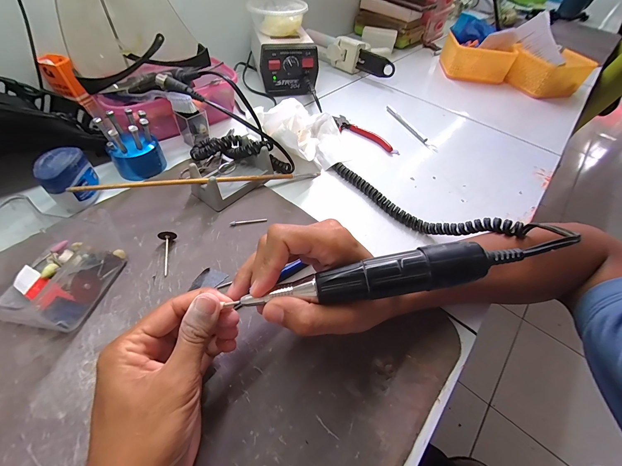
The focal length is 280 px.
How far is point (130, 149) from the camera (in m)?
0.327
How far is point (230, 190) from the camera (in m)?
0.336
